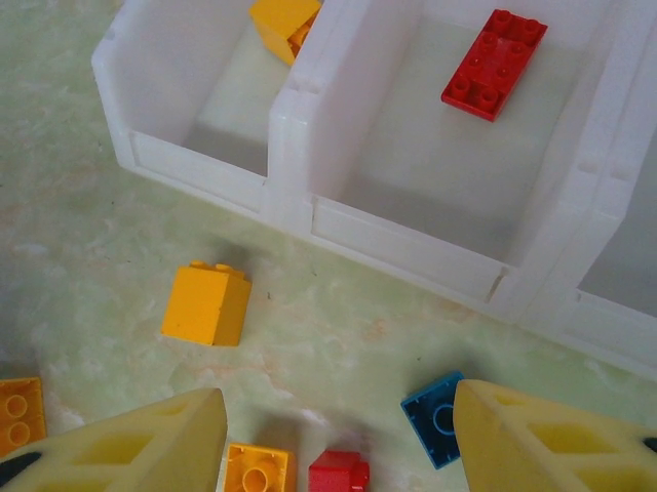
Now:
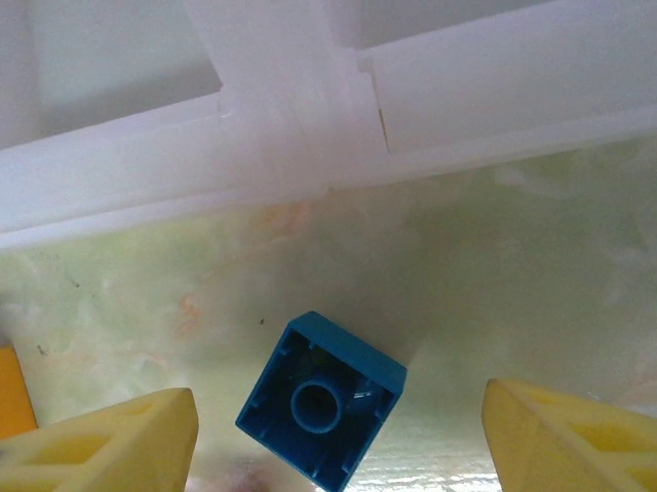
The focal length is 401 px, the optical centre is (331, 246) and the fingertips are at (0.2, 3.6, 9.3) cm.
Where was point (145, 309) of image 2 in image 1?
[350, 312]
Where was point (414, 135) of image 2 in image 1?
[579, 333]
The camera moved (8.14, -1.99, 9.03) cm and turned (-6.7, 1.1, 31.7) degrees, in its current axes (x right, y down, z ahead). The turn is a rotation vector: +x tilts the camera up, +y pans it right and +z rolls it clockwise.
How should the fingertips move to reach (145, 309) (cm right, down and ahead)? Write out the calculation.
In image 1: (350, 312)
Lens distortion: small
With the camera's turn undone = (350, 312) rotated by (6.7, -1.1, -31.7) degrees = (361, 249)
Disparity in x = 361 − 145 = 216 px
Pixels from centre = 361 − 331 = 30 px
Depth = (focal length × move right − pixels from centre × move ahead) / disparity = (401 × 8.14 − 30 × 9.03) / 216 = (3264.14 − 270.9) / 216 = 2993.24 / 216 = 13.9 cm
Right of the camera = (x − centre x) × depth / focal length = (145 − 331) × 13.9 / 401 = -6.4 cm
Down from the camera = (y − centre y) × depth / focal length = (309 − 246) × 13.9 / 401 = 2.2 cm
Offset = (right, down, depth) − fingertips = (-6.4, 2.2, 13.9) − (0.2, 3.6, 9.3) = (-6.6, -1.4, 4.6) cm
Between the fingers? no
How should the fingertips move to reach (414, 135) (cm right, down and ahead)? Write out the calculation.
In image 1: (579, 333)
Lens distortion: small
With the camera's turn undone = (579, 333) rotated by (6.7, -1.1, -31.7) degrees = (565, 148)
Disparity in x = 565 − 414 = 151 px
Pixels from centre = 565 − 331 = 234 px
Depth = (focal length × move right − pixels from centre × move ahead) / disparity = (401 × 8.14 − 234 × 9.03) / 151 = (3264.14 − 2113.02) / 151 = 1151.12 / 151 = 7.6 cm
Right of the camera = (x − centre x) × depth / focal length = (414 − 331) × 7.6 / 401 = 1.6 cm
Down from the camera = (y − centre y) × depth / focal length = (135 − 246) × 7.6 / 401 = -2.1 cm
Offset = (right, down, depth) − fingertips = (1.6, -2.1, 7.6) − (0.2, 3.6, 9.3) = (1.4, -5.7, -1.7) cm
Between the fingers? no
